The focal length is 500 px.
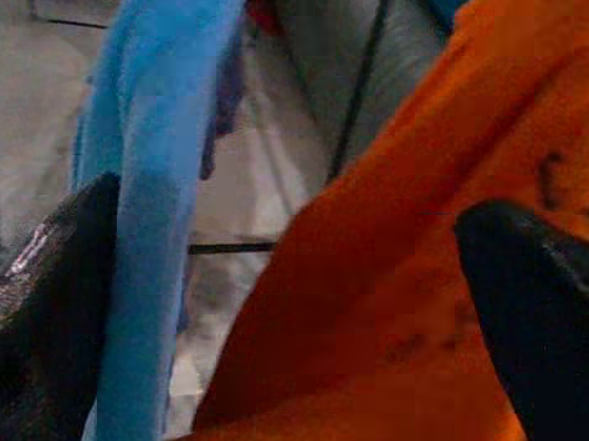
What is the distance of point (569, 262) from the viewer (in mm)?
77

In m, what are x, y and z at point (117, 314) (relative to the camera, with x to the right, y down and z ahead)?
(-0.029, 0.015, 0.082)

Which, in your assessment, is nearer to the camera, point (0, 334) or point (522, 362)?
point (0, 334)

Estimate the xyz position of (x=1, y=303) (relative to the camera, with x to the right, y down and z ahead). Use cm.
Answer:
(-3.6, 1.0, 6.0)

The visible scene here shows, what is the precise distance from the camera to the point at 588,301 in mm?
72

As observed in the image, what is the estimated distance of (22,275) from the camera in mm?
65

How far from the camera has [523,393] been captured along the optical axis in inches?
3.50

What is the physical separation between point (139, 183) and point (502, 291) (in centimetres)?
6.5

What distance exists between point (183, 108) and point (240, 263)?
0.831 m

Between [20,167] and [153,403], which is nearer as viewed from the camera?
[153,403]

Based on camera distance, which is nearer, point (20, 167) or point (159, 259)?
point (159, 259)

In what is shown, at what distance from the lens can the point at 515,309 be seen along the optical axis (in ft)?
0.289

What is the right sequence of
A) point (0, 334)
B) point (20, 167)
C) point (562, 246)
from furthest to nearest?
point (20, 167)
point (562, 246)
point (0, 334)

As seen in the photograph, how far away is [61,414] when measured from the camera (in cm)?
7.0

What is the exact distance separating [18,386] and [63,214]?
0.026 metres

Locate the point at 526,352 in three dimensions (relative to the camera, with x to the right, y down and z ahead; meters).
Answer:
(0.038, 0.021, 0.087)

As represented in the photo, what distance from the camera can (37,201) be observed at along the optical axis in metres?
0.840

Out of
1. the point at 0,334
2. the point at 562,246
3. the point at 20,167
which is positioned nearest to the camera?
the point at 0,334

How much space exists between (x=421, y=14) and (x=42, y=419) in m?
0.896

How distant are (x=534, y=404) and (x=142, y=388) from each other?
6.3 centimetres

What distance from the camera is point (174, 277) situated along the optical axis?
0.085 meters

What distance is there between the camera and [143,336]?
0.083 meters

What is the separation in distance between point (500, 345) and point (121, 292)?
0.067 metres
